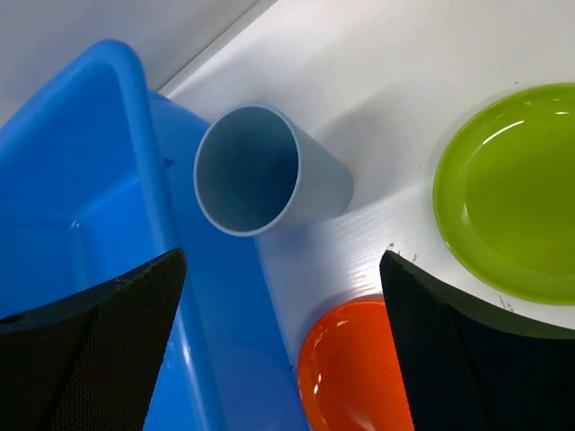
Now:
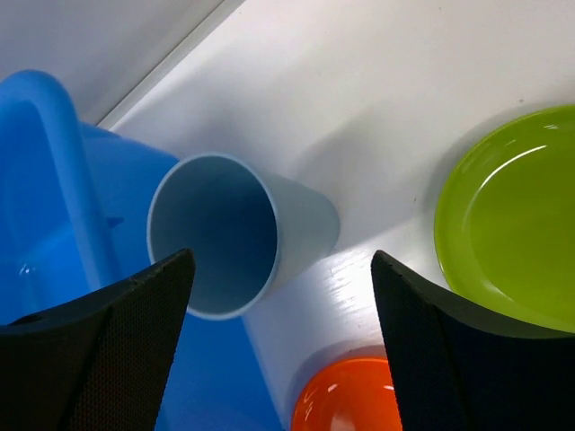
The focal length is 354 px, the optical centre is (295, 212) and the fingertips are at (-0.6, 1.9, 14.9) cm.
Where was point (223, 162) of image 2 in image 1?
[262, 114]
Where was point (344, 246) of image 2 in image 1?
[355, 207]
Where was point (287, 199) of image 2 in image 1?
[311, 155]
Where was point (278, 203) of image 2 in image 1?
[303, 154]
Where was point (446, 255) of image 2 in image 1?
[444, 216]
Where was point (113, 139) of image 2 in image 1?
[171, 104]
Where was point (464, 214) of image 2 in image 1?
[459, 179]
